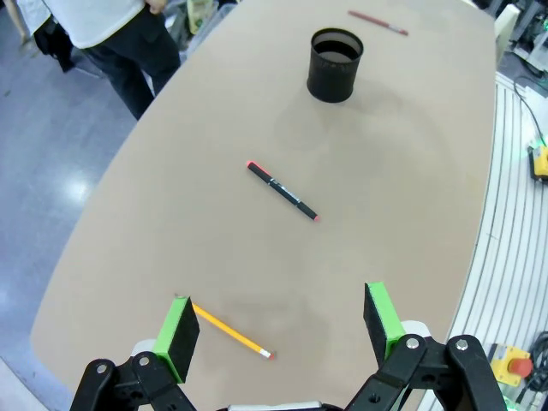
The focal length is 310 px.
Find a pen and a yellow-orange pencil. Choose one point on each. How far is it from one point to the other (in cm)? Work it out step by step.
Pen: at (252, 164), depth ≈ 46.2 cm
Yellow-orange pencil: at (255, 348), depth ≈ 38.6 cm
Offset across the image ≈ 25.3 cm
Depth offset = 46.2 − 38.6 = 7.6 cm
Straight-line distance = √(offset across the image² + depth offset²) = √(25.3² + 7.6²) = 26.4 cm
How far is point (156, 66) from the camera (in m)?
1.05
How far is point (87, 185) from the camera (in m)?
1.54
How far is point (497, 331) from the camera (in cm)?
49.8
